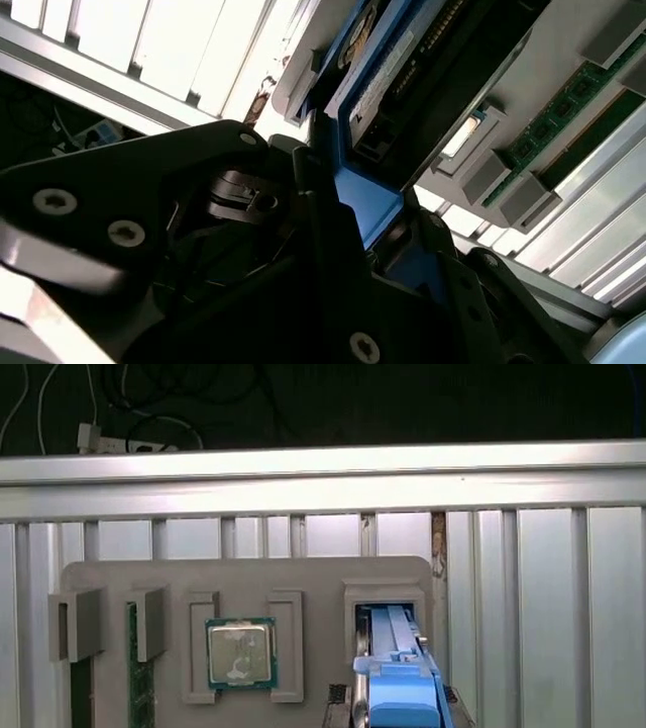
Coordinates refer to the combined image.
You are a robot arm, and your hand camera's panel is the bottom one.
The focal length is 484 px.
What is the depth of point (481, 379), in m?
1.106
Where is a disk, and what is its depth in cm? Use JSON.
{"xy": [400, 702], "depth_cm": 11.6}
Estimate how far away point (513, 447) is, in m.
0.272
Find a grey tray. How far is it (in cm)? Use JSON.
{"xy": [313, 587], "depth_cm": 26.5}
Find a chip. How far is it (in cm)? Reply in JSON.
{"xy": [240, 652], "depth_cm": 25.4}
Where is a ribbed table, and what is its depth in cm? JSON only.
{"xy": [579, 611], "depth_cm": 27.3}
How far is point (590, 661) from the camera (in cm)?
27.3
